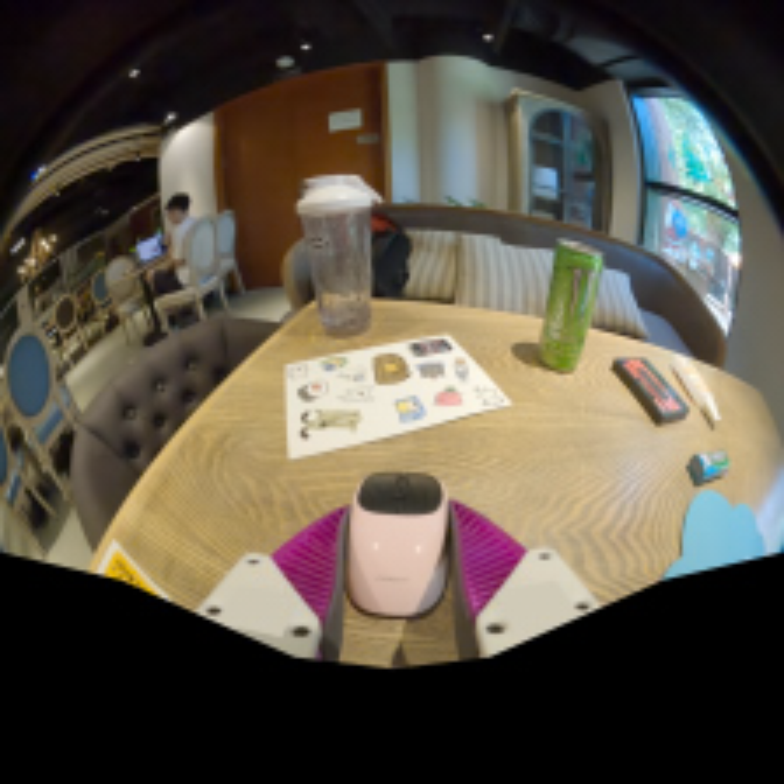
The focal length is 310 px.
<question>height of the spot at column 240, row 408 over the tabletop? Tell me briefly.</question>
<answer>Relative to the tabletop, the height of the spot at column 240, row 408 is 0 millimeters.</answer>
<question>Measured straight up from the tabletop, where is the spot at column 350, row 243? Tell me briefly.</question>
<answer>The spot at column 350, row 243 is 128 millimeters above the tabletop.</answer>
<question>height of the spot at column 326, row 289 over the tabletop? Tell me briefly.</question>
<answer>The spot at column 326, row 289 is 70 millimeters above the tabletop.</answer>
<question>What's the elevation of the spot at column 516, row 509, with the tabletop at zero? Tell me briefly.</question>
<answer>Relative to the tabletop, the height of the spot at column 516, row 509 is 0 millimeters.</answer>
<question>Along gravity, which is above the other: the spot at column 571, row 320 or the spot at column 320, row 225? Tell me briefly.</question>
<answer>The one that's higher is the spot at column 320, row 225.</answer>
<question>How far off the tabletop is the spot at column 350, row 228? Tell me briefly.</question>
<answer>Relative to the tabletop, the height of the spot at column 350, row 228 is 147 millimeters.</answer>
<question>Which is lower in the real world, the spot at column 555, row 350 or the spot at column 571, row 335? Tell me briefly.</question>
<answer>The one that's lower is the spot at column 555, row 350.</answer>
